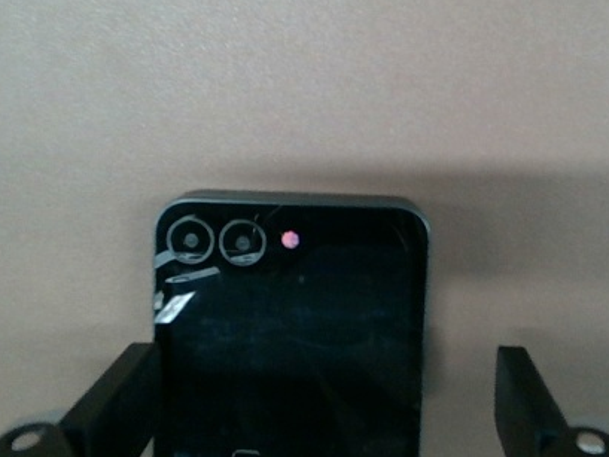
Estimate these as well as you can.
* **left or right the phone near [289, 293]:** left
